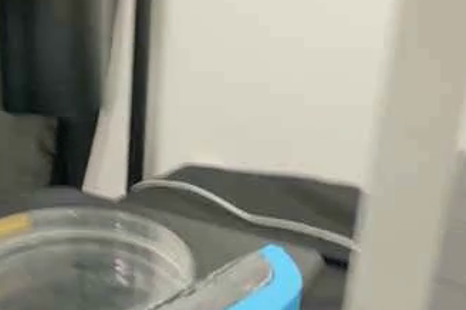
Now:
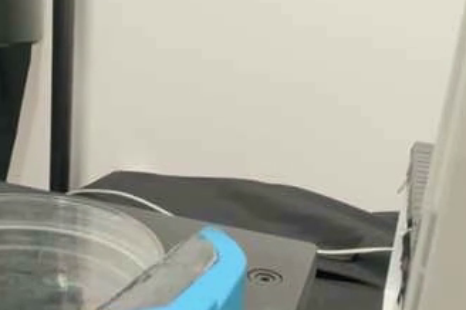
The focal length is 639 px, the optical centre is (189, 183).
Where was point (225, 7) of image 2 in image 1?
[290, 119]
